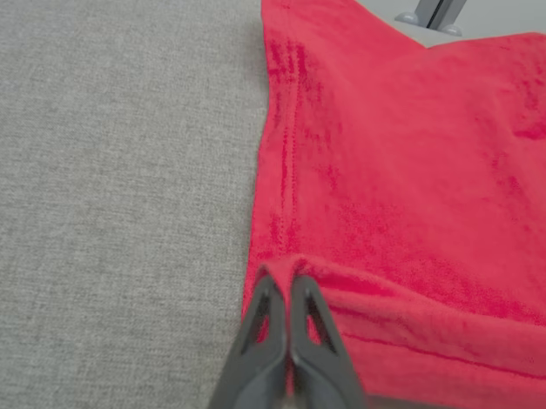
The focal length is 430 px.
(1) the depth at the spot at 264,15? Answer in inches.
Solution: 10.1 in
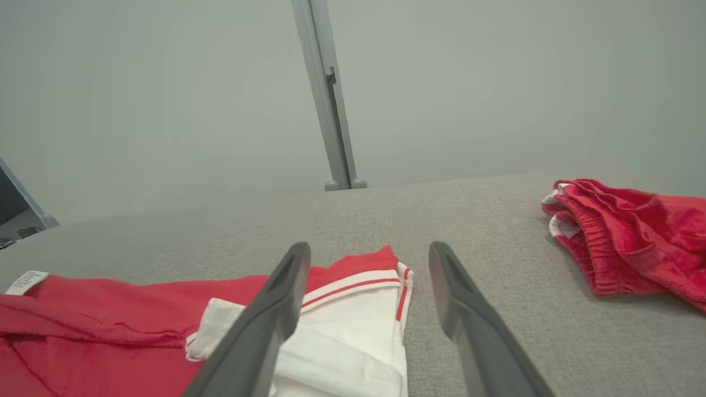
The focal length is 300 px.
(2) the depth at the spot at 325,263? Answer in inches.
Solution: 11.1 in
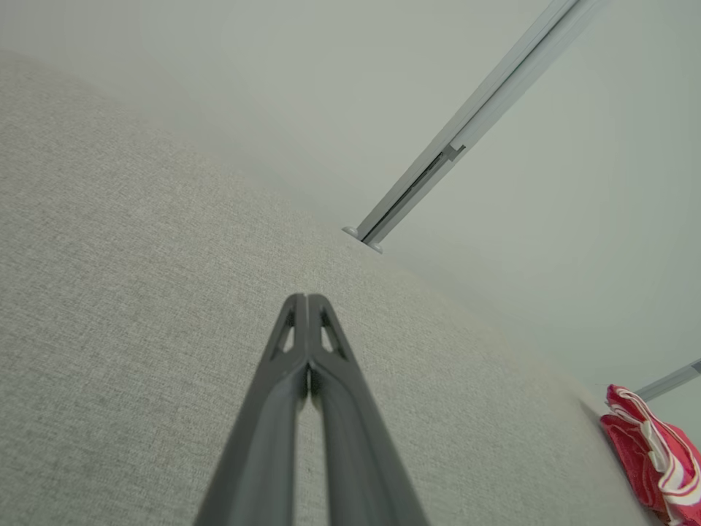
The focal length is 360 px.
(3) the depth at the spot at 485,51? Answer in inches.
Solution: 25.1 in
